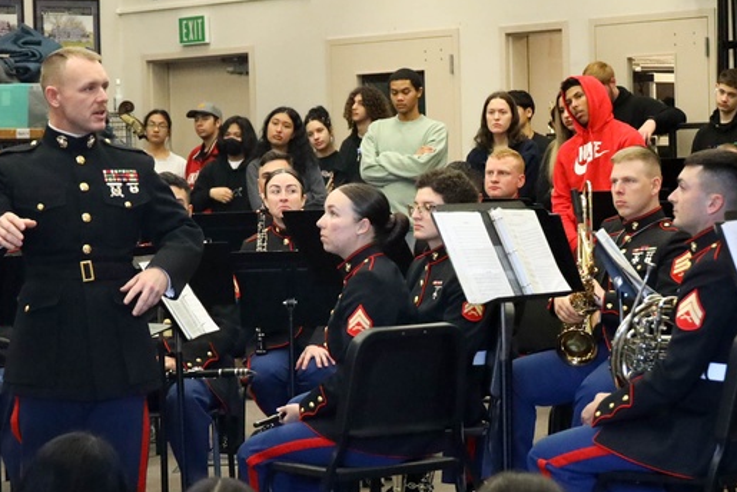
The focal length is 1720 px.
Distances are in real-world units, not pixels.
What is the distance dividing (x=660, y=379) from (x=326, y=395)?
969 millimetres

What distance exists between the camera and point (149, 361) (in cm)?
484

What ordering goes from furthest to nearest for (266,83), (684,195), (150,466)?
(266,83), (150,466), (684,195)

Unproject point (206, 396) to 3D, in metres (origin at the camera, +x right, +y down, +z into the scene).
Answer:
(-0.61, 0.57, 6.43)

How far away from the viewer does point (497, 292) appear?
5118 millimetres

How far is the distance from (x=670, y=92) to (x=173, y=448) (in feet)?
20.1

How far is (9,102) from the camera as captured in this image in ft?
33.5

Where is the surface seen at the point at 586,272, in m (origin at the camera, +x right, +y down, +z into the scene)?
(0.78, 0.10, 6.17)

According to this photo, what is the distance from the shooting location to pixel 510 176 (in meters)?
6.94

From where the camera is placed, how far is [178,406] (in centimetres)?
621

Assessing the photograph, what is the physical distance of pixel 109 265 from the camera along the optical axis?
15.7 ft

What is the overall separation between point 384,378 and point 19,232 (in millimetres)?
1076

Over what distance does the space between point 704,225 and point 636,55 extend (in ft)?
21.6

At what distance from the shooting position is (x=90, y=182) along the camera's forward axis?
4.76 meters

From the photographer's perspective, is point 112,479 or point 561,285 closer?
point 112,479

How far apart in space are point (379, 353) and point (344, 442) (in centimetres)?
26

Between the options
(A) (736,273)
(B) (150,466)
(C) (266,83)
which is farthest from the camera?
(C) (266,83)

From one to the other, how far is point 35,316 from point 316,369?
184 centimetres

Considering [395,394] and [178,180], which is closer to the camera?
[395,394]

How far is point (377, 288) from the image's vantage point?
5.28m

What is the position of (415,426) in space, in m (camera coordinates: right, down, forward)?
(0.13, 0.51, 4.88)

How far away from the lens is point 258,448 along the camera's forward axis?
507 cm
